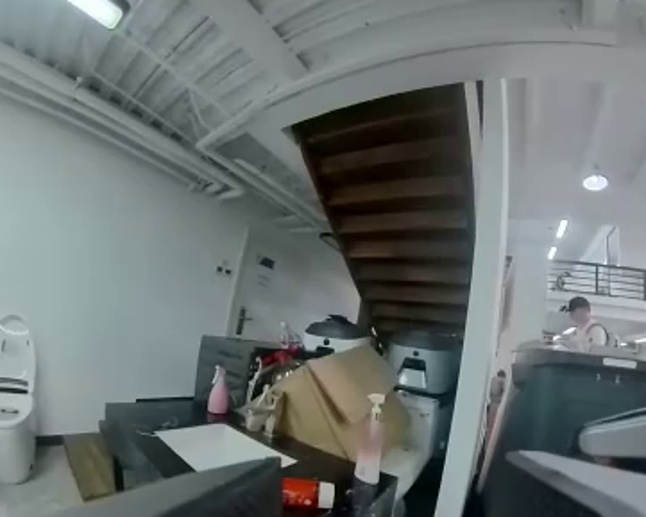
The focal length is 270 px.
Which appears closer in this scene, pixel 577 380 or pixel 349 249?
pixel 577 380

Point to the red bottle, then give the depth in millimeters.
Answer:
[303,494], 453 millimeters

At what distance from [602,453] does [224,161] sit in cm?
290.7

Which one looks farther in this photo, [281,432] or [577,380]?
[281,432]

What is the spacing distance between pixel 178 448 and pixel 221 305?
260.9cm

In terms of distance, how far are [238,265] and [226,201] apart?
2.517 ft

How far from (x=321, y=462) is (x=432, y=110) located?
6.480ft

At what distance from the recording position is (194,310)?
289.7cm

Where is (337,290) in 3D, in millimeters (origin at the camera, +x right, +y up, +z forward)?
(251, -582, 4991)

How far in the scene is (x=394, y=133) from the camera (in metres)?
1.881

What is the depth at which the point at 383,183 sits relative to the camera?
87.25 inches

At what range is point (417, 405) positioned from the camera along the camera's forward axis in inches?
47.33

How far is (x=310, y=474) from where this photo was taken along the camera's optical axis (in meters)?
0.614

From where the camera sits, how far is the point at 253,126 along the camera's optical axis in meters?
2.120

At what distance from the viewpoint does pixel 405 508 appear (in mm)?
1023

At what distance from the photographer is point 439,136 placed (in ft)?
5.840

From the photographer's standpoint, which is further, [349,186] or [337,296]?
[337,296]

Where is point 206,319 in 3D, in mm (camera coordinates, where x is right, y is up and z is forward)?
(-1325, -630, 3017)
